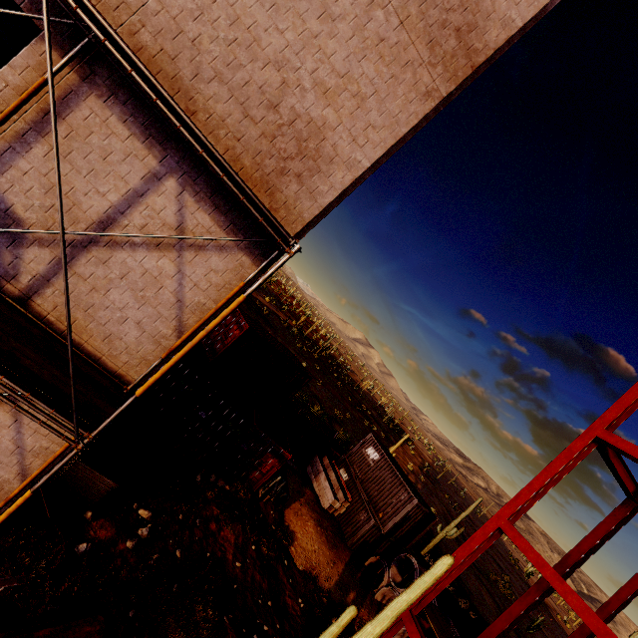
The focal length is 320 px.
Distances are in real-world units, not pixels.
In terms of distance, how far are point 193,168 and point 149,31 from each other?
199 centimetres

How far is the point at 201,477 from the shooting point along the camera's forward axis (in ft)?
42.2

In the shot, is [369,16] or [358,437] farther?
[358,437]

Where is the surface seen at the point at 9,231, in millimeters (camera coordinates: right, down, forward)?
(-4810, -1355, 4957)

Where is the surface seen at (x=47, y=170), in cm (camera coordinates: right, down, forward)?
(-429, -234, 504)

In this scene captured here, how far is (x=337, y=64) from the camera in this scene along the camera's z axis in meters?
5.60

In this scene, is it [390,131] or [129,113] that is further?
[390,131]

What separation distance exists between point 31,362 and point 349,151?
20.4 feet

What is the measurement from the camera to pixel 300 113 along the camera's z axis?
5.64m

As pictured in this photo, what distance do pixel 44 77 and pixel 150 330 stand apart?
400 centimetres

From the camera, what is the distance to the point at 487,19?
19.6 ft

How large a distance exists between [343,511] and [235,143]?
2086 cm

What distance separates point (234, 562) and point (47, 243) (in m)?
11.3

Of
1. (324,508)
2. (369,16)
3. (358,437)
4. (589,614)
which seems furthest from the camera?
(358,437)

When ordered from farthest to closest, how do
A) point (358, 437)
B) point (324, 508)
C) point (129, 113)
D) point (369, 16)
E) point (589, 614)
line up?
point (358, 437)
point (324, 508)
point (589, 614)
point (369, 16)
point (129, 113)

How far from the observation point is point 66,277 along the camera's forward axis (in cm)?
388

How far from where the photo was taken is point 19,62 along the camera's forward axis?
15.3ft

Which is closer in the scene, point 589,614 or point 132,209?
point 132,209

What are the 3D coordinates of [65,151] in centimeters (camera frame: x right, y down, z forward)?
(-400, -265, 503)

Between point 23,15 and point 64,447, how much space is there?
6718mm

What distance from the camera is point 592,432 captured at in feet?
31.9

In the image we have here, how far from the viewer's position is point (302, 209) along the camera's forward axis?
6.04m

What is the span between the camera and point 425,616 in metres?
10.1
